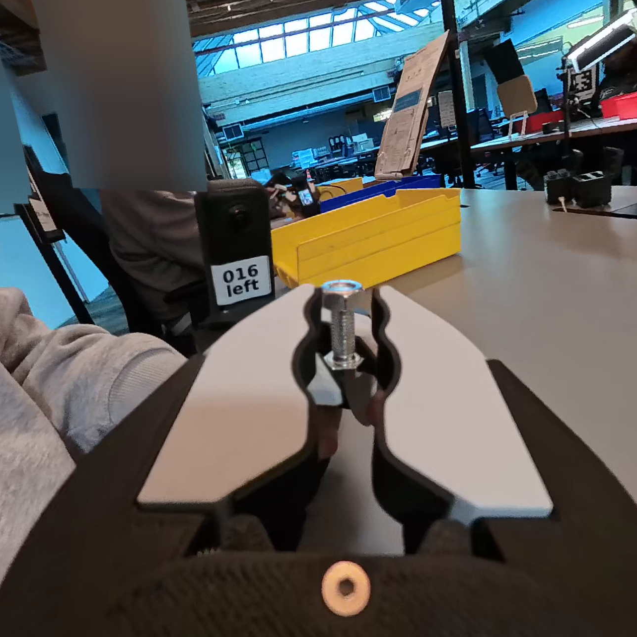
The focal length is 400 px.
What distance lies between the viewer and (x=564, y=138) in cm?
208.6

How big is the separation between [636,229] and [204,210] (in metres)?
0.60

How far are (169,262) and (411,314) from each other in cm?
104.9

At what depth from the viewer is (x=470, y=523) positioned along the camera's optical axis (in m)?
0.06

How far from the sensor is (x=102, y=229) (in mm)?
1073

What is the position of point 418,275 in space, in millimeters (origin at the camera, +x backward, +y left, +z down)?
(-614, -158, -68)

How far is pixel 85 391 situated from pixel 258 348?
0.30 m

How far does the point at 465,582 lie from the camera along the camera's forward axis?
0.166ft

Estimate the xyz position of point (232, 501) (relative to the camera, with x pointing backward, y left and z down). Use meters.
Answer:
(-0.066, 0.014, 0.029)

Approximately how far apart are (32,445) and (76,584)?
305mm

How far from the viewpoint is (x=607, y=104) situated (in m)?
2.17

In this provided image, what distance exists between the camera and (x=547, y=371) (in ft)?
1.04

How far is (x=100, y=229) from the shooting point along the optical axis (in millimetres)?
1072

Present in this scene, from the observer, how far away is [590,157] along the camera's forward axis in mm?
2113

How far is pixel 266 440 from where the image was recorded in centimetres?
7.6

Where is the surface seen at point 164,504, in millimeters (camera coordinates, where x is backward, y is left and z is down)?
(-66, 24, 30)

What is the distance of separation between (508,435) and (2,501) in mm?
316
